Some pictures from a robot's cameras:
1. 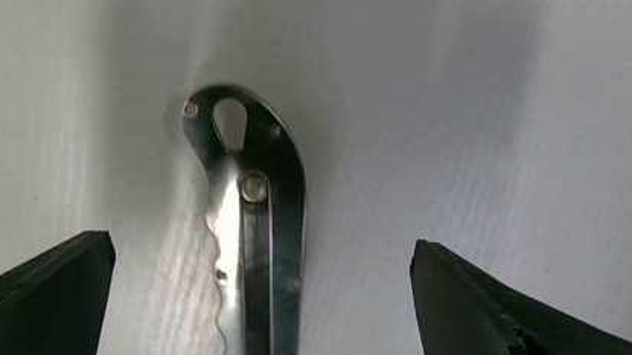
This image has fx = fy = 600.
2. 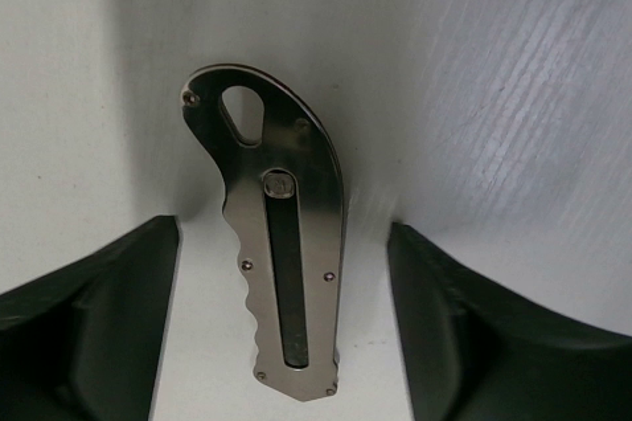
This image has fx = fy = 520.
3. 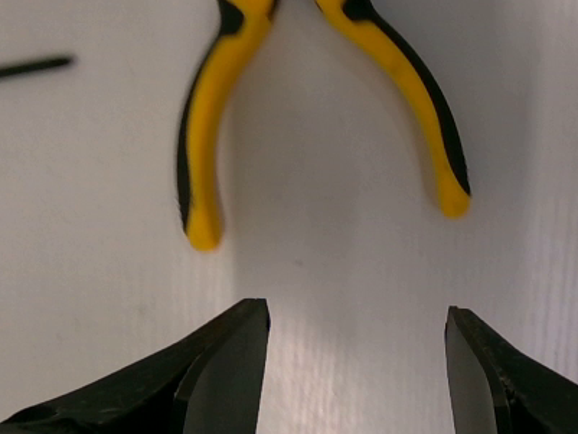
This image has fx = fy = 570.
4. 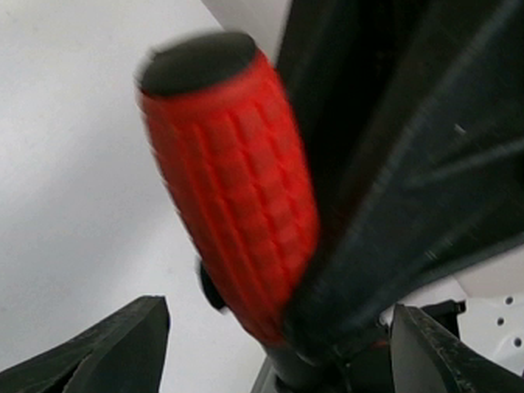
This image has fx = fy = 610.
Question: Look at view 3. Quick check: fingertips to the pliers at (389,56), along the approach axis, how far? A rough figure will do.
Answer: 84mm.

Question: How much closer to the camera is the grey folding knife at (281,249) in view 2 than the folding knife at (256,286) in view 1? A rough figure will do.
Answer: 46mm.

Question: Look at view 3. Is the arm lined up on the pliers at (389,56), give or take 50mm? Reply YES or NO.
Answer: YES.

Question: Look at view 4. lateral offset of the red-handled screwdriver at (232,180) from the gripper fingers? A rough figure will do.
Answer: 4mm to the left.

